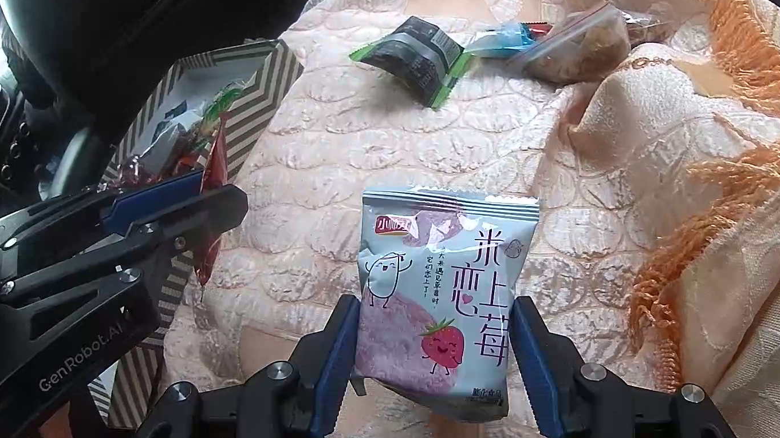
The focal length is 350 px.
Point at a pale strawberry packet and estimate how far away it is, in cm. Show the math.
Pixel: (440, 256)
Edge pixels: (362, 296), (510, 310)
Size in pixels = sqrt((510 - 362)^2 + (310 - 296)^2) = 149 px
True size: about 5.0 cm
Distance from the camera = focal length * true size / size in pixels = 350 * 5.0 / 149 = 11.7 cm
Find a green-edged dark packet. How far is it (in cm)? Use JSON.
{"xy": [421, 55], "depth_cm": 20.1}
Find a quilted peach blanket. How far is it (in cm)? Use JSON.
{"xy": [713, 241], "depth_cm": 8.9}
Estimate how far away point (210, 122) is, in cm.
22.9
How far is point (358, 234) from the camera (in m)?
0.181
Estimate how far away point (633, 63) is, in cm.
15.5
